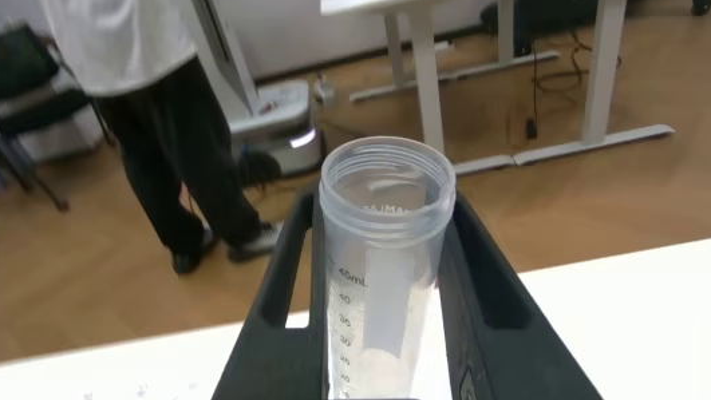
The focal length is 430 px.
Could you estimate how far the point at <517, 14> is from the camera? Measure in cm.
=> 252.5
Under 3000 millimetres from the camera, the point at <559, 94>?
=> yes
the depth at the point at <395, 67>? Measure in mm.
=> 2426
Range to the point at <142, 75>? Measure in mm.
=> 1061
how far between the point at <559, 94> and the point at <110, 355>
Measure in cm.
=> 218.1
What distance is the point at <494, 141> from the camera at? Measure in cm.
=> 187.3
